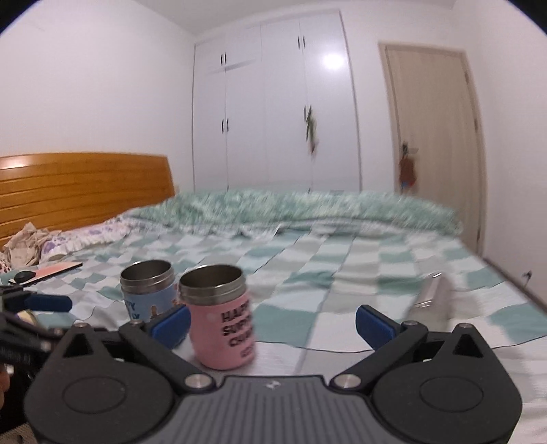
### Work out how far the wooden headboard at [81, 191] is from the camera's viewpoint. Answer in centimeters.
131

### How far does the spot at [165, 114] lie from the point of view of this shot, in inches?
83

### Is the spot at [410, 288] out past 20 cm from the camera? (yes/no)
Yes

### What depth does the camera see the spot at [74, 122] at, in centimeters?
121

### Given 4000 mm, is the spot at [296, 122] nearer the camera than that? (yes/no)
Yes

